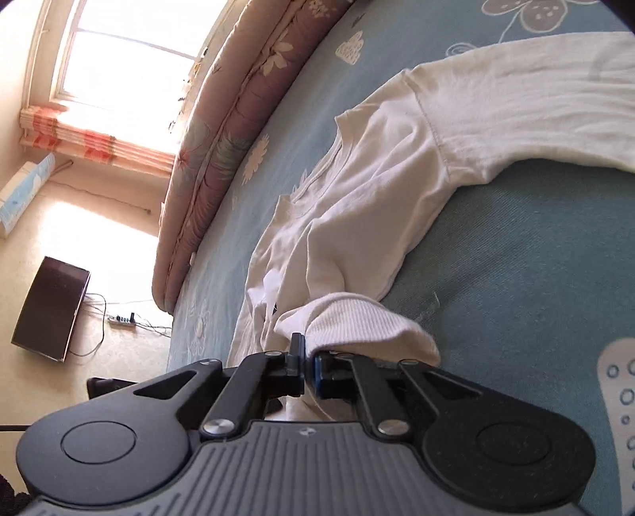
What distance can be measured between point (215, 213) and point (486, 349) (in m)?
1.021

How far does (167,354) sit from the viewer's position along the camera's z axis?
183.5cm

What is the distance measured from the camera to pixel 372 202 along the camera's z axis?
8.71 inches

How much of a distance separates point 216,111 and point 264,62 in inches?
8.04

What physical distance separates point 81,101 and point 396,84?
2.986m

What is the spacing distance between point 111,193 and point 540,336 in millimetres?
3100

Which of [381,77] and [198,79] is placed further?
[198,79]

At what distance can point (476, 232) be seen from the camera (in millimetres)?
171

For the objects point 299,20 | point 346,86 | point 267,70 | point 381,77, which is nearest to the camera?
point 381,77

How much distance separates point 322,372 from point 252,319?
362 millimetres

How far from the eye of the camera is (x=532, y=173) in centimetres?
13.8

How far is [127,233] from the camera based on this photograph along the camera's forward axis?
2251 millimetres

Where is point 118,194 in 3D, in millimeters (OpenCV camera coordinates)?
(-1817, -753, 2379)

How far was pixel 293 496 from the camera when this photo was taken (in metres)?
0.039

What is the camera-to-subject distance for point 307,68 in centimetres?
61.0

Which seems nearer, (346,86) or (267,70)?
(346,86)

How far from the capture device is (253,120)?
2.527 ft

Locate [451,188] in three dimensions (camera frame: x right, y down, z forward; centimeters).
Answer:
(10.5, -6.1, 19.1)

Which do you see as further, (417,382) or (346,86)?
(346,86)

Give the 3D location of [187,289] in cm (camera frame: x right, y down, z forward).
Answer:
(-48.4, 6.8, 113.4)

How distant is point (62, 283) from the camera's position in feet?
5.037

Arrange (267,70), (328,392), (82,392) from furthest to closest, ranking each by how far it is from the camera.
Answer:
(82,392), (267,70), (328,392)

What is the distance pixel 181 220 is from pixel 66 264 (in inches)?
54.80
